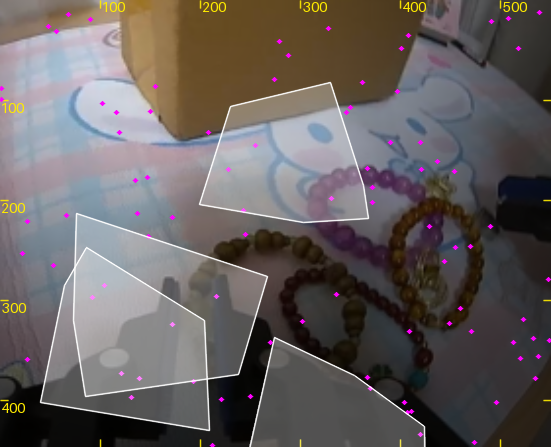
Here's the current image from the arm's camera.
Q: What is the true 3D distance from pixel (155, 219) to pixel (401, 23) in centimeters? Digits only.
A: 19.1
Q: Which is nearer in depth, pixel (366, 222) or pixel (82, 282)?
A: pixel (82, 282)
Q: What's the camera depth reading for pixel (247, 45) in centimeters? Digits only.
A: 15.6
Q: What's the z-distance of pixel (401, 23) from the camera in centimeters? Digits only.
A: 19.9
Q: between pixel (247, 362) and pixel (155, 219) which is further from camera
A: pixel (155, 219)
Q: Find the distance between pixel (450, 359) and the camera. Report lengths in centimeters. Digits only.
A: 13.6
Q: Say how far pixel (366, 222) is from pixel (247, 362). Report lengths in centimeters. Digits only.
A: 11.2
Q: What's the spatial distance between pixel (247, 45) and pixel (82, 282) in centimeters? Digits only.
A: 12.6
